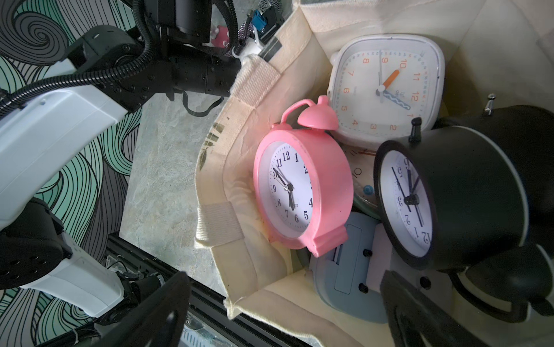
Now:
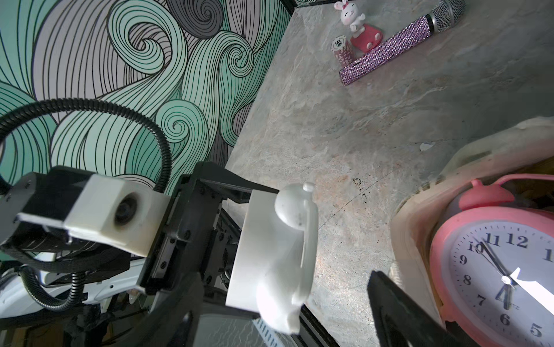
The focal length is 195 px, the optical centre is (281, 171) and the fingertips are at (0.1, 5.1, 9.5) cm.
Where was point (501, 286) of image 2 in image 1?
[288, 195]
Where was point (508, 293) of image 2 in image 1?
[291, 197]
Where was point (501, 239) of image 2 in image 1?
[281, 160]
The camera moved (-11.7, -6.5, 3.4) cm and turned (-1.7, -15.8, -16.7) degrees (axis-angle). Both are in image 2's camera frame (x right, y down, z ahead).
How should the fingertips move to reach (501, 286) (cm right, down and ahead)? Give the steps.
Match in image 1: (288, 195)
Lens distortion: small
With the camera's turn undone = (288, 195) rotated by (1.7, 15.8, 16.7) degrees = (336, 199)
Shift in x = 336 - 501 = -165 px
Pixels from centre = 336 - 281 = 55 px
Depth = (focal length × move right - pixels from centre × move ahead) / shift = (195 × (-11.7) - 55 × 3.4) / (-165) = (-2281.5 - 187) / (-165) = -2468.5 / (-165) = 15.0 cm
Right of the camera ≈ 16.9 cm
Down from the camera ≈ 8.3 cm
Offset = (right, down, depth) - fingertips = (16.9, 8.3, 15.0) - (0.1, 5.1, 9.5) = (16.8, 3.2, 5.5) cm
Between the fingers? no
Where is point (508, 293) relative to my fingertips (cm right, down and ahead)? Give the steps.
Match in image 1: (291, 197)
Lens distortion: small
With the camera's turn undone = (291, 197) rotated by (1.7, 15.8, 16.7) degrees = (339, 202)
Shift in x = 339 - 508 = -169 px
Pixels from centre = 339 - 281 = 58 px
Depth = (focal length × move right - pixels from centre × move ahead) / shift = (195 × (-11.7) - 58 × 3.4) / (-169) = (-2281.5 - 197.2) / (-169) = -2478.7 / (-169) = 14.7 cm
Right of the camera ≈ 17.2 cm
Down from the camera ≈ 8.6 cm
Offset = (right, down, depth) - fingertips = (17.2, 8.6, 14.7) - (0.1, 5.1, 9.5) = (17.1, 3.5, 5.2) cm
Between the fingers? no
